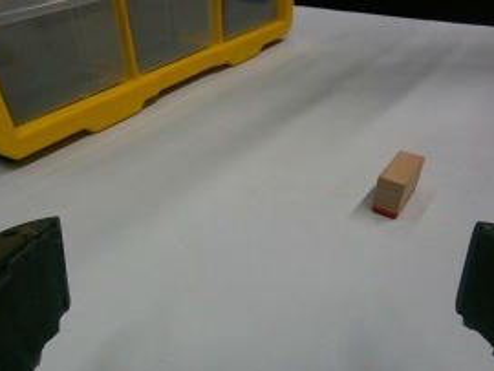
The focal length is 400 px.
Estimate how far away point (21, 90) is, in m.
0.279
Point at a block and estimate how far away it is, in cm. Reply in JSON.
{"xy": [397, 185], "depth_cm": 21.4}
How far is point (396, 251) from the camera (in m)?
0.209
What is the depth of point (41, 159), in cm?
29.9
